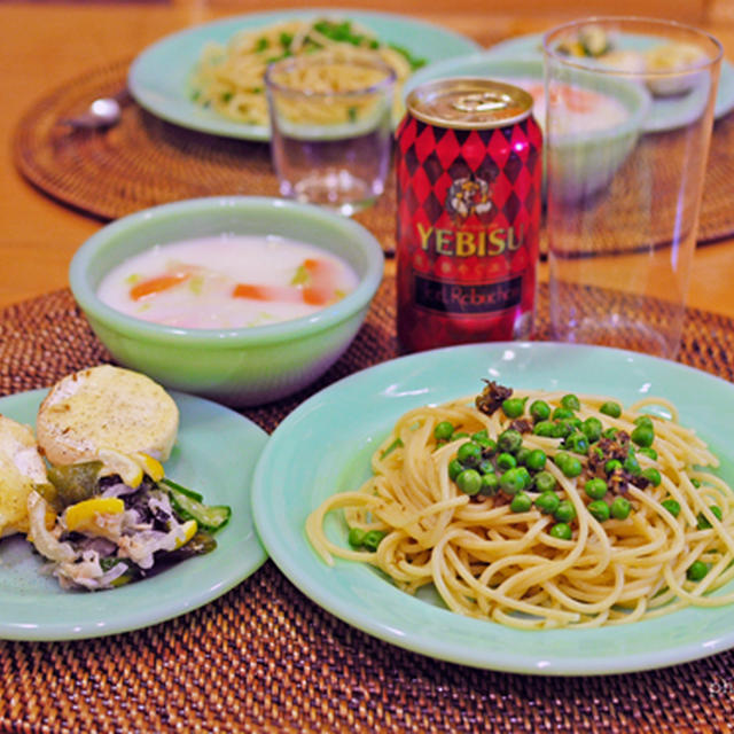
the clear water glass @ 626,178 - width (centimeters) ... 8
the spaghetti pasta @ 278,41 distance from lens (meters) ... 1.04
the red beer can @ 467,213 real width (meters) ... 0.06
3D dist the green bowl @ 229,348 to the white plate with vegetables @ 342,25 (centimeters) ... 40
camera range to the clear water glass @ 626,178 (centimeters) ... 77
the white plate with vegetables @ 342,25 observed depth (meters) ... 1.04
